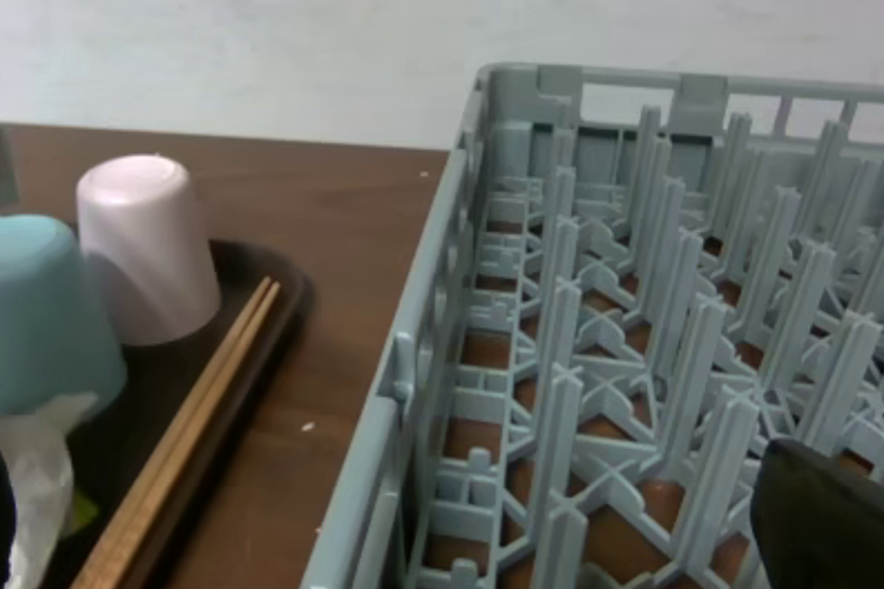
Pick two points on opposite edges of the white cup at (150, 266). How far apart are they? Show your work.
Physical size ~ 9.9 cm
Opposite edges: (123, 157), (168, 339)
Apparent size = sqrt((168 - 123)**2 + (339 - 157)**2) = 187 px
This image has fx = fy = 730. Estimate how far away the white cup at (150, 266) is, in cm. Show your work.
Depth = focal length * physical size / apparent size = 730 * 9.9 / 187 = 38.6 cm
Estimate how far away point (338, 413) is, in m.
0.345
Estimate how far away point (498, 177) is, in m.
0.519
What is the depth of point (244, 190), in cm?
55.3
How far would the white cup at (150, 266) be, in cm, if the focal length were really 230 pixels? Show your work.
Depth = focal length * physical size / apparent size = 230 * 9.9 / 187 = 12.2 cm
